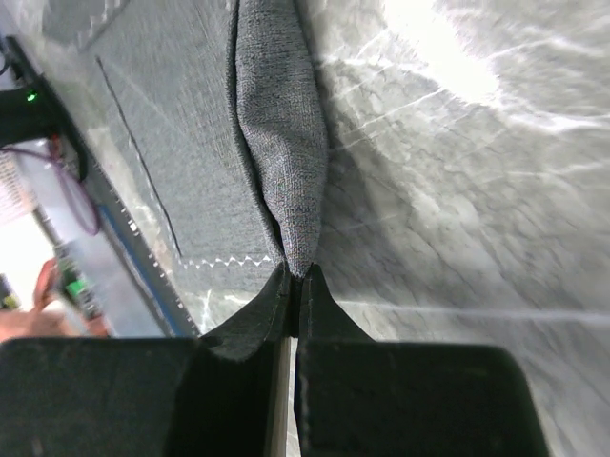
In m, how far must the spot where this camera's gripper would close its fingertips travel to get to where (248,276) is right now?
0.110

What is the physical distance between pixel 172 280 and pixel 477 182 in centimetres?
33.4

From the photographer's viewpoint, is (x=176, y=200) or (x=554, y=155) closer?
(x=554, y=155)

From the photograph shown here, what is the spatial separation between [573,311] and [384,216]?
7.1 centimetres

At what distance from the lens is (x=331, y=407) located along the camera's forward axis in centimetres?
3.0

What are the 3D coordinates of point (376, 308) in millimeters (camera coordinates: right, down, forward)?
(30, 39, 177)

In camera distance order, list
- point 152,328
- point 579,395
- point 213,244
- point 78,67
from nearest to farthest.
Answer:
point 579,395 < point 213,244 < point 78,67 < point 152,328

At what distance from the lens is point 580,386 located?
0.397 ft

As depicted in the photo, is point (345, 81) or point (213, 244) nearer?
point (345, 81)

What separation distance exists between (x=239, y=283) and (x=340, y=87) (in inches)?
6.50

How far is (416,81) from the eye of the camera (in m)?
0.122

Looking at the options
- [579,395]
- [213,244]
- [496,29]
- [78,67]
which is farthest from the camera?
[78,67]

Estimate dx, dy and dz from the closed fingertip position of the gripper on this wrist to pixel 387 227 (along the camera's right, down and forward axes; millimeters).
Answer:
(36, -18, 5)

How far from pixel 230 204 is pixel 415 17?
0.511ft

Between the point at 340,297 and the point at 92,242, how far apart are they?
1.772 ft

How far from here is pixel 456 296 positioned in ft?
0.468

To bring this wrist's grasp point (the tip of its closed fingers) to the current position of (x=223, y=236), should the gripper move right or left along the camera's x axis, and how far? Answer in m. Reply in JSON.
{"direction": "left", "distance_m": 0.056}

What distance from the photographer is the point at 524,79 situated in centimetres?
10.0

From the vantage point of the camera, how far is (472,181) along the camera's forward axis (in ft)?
0.398

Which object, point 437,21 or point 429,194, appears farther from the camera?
point 429,194

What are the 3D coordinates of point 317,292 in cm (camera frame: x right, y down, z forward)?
(0.2, 1.9, 10.9)

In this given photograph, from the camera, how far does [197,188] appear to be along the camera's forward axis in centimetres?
26.0

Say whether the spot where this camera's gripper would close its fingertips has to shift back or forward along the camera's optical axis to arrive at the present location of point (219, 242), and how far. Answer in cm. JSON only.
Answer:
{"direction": "forward", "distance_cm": 11.8}

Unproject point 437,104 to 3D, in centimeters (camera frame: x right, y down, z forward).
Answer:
(4.0, -3.9, 12.0)

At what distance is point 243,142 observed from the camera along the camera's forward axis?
0.509 feet

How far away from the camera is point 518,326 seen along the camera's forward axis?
0.129 metres
